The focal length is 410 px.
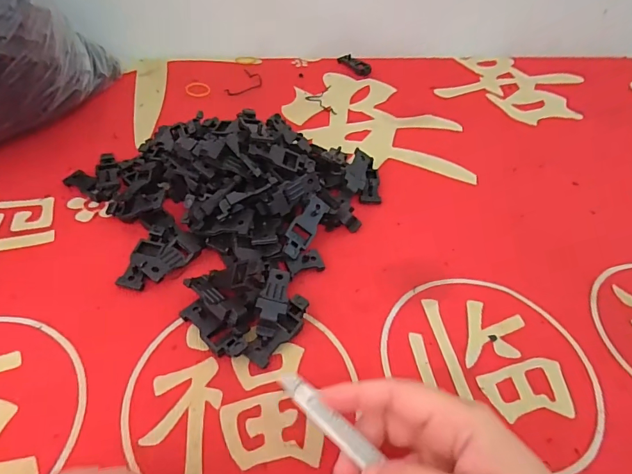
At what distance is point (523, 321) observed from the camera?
31.5cm

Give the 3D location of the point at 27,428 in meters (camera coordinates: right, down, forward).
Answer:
(-0.165, 0.109, 0.222)

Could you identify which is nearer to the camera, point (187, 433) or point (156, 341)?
point (187, 433)

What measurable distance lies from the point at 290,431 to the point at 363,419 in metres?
0.048

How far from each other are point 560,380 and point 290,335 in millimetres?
181

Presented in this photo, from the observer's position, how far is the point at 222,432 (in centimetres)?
23.6

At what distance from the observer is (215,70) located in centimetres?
51.9

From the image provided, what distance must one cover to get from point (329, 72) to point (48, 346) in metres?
0.458

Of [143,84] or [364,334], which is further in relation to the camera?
[143,84]

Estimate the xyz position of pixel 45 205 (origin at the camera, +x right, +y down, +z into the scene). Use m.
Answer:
(-0.235, -0.027, 0.339)

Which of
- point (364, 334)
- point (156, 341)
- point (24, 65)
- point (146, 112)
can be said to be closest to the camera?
point (156, 341)

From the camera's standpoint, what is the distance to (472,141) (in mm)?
487

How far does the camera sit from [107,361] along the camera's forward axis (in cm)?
25.4

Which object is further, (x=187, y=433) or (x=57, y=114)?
(x=57, y=114)

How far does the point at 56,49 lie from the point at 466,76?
0.509 m

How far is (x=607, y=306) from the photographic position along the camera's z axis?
1.107 feet

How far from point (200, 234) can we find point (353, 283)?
0.409 feet

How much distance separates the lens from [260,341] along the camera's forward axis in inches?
10.55

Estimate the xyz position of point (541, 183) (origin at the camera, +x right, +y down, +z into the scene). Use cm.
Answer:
(22.8, -5.4, 43.6)

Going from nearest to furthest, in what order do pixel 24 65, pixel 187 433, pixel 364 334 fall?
pixel 187 433, pixel 364 334, pixel 24 65

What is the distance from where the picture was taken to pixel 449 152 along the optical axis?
46.7cm

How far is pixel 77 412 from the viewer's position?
0.232 m

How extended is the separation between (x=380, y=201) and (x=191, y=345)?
0.703ft
